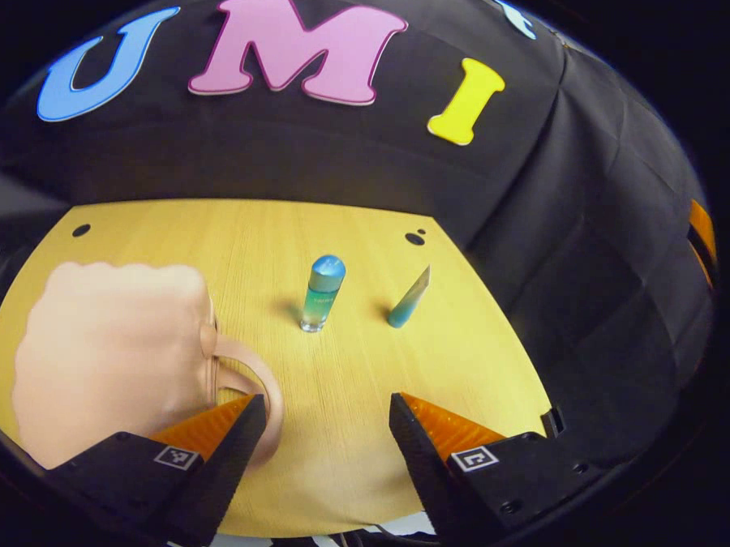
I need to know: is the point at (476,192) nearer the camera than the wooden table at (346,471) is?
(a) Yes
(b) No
(b) No
